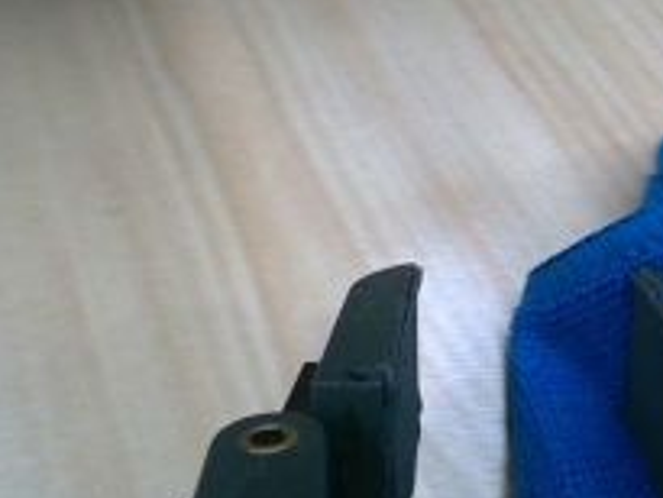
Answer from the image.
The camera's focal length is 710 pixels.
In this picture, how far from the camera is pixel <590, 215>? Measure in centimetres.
Roughly 13.3 cm
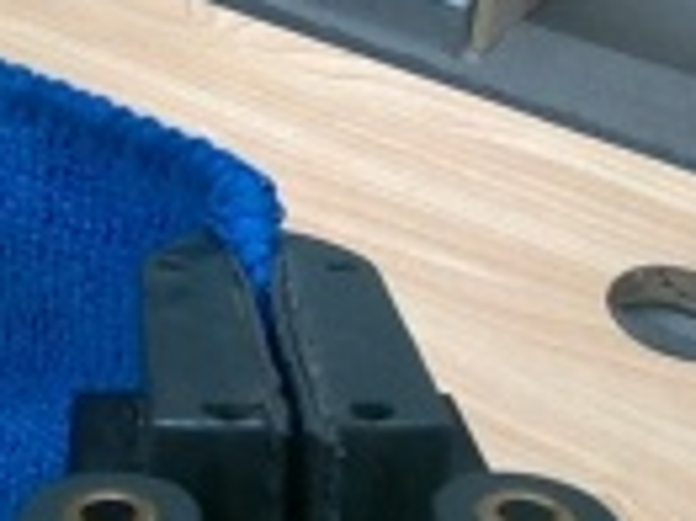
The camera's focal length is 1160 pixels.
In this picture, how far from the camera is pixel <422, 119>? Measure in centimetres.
Roughly 50.9 cm
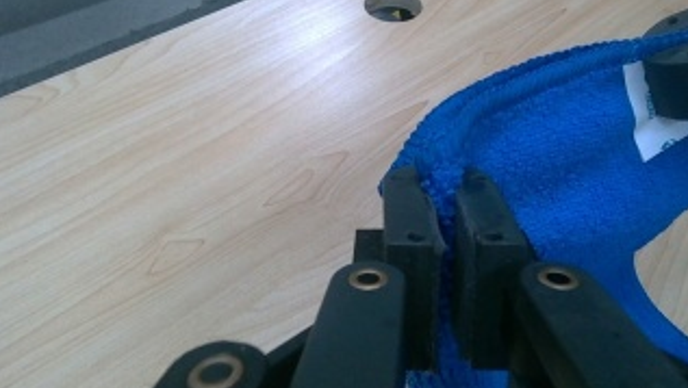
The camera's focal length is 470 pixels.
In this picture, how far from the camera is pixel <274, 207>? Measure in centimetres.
Roughly 27.5 cm
